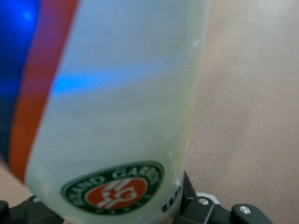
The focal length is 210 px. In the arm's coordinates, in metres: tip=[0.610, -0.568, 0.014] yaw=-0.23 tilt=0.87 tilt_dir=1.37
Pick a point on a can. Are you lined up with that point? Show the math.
Can: at (121, 100)
Going straight down, the gripper lands at: (128, 193)
Error right in the image ≈ 0.011 m, ignoring height (the point only appears left of the landing spot because of the viewpoint)
Error up in the image ≈ -0.029 m, ignoring height (the point only appears above the landing spot because of the viewpoint)
Image right, in the arm's axes = (cos(yaw), sin(yaw)) = (cos(-0.23), sin(-0.23)) = (0.974, -0.228)
Image up, in the arm's axes = (-sin(yaw), cos(yaw)) = (0.228, 0.974)
Move = error right × image right + error up × image up = 0.011 × (0.974, -0.228) + (-0.029) × (0.228, 0.974) = (0.004, -0.031) m
New position = tip + move = (0.610, -0.568) + (0.004, -0.031) = (0.614, -0.599) m
Length of the move = √(0.004² + (-0.031)²) = 0.031 m
Lined up (within 0.02 m)? 0.031 ≥ 0.02, so no
